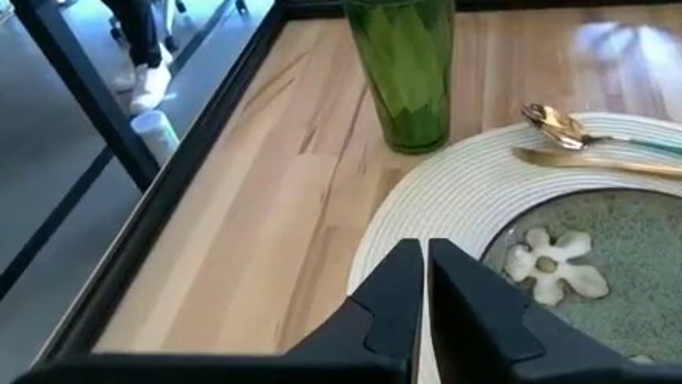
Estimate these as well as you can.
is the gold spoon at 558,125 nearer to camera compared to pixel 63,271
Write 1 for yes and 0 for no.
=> 1
